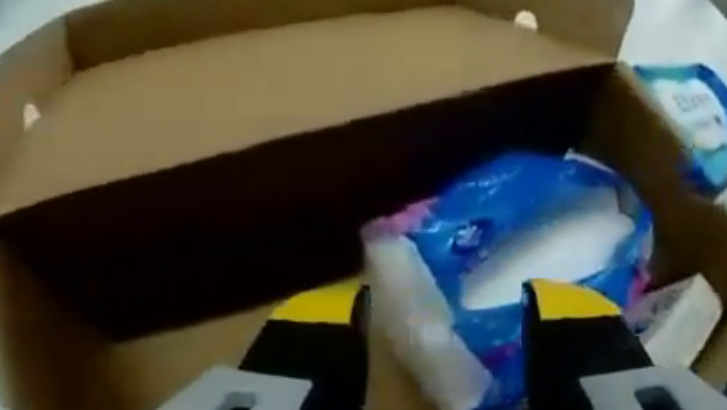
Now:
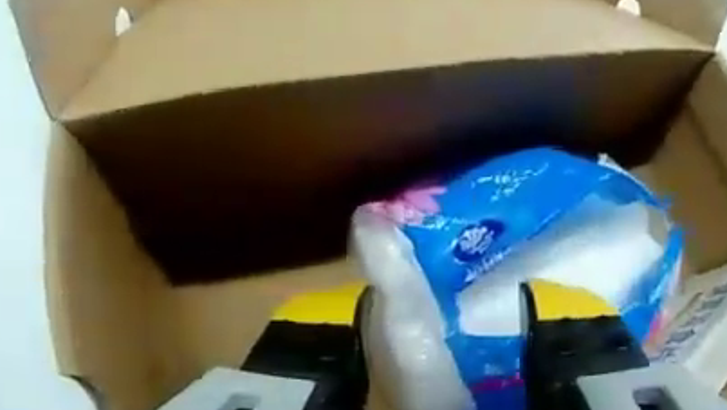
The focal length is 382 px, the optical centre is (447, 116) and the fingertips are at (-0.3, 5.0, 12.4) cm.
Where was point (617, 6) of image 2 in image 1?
[515, 22]
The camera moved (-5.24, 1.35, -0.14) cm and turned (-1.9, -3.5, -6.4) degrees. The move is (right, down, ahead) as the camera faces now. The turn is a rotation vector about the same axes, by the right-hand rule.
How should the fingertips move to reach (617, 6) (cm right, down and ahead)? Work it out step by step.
In image 1: (515, 22)
Lens distortion: too large to triangulate
Estimated depth ≈ 24.9 cm
Right of the camera ≈ 12.3 cm
Down from the camera ≈ -8.0 cm
Offset = (right, down, depth) - fingertips = (12.3, -8.0, 24.9) - (-0.3, 5.0, 12.4) = (12.6, -13.0, 12.5) cm
Between the fingers? no
